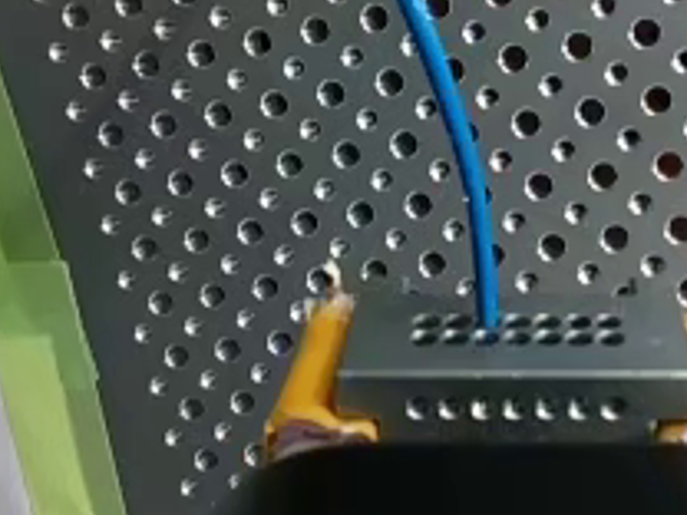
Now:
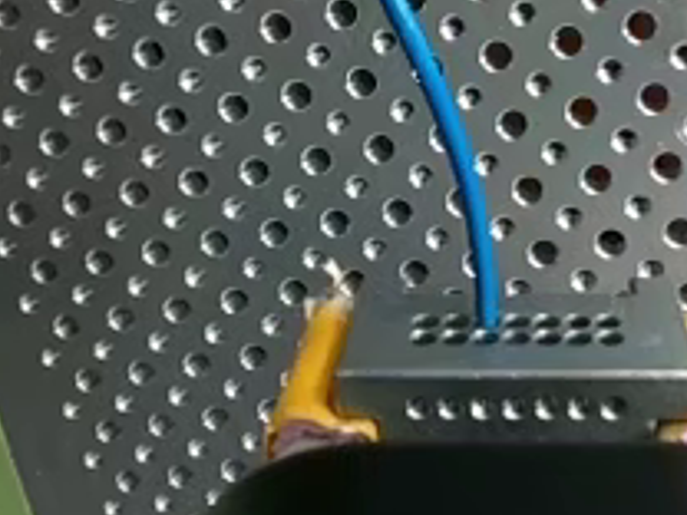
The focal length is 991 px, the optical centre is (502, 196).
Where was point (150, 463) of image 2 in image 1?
out of view
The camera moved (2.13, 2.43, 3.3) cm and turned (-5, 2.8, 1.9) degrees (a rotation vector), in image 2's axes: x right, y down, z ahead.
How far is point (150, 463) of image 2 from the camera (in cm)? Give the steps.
Same point in image 1: out of view, so can't triangulate
Depth by eye ≈ 34.1 cm
